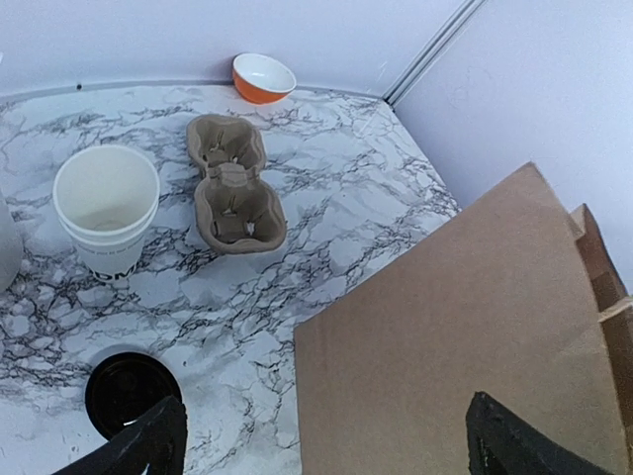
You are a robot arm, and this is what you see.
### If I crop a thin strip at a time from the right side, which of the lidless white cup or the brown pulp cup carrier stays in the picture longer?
the lidless white cup

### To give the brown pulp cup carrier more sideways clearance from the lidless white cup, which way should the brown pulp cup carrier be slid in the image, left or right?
right

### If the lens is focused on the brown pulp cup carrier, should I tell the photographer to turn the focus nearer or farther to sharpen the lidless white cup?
nearer

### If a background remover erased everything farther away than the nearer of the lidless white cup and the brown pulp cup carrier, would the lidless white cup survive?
yes

